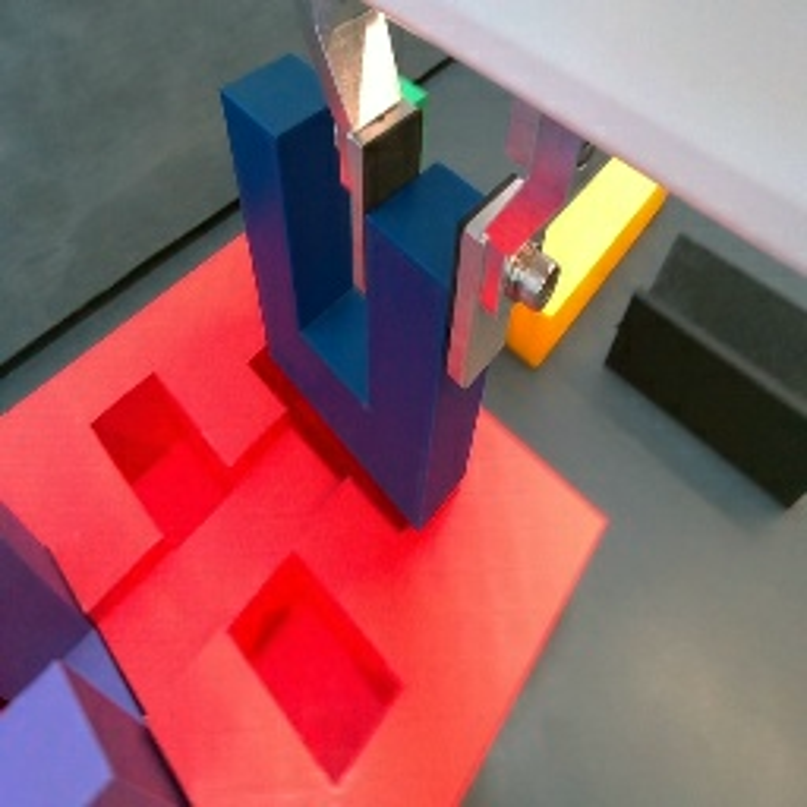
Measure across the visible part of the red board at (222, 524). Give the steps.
Actual span: about 23.5 cm
Edge pixels: (37, 393), (500, 721)
Span in the image = sqrt((500 - 37)^2 + (721 - 393)^2) = 567 px
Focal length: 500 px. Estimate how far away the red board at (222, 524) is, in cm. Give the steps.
Depth = focal length * actual span / span in the image = 500 * 23.5 / 567 = 20.7 cm
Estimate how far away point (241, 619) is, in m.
0.20
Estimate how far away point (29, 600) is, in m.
0.17
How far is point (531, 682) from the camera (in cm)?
23.3
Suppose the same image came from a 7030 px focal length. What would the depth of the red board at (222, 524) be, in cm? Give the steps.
Depth = focal length * actual span / span in the image = 7030 * 23.5 / 567 = 291.4 cm
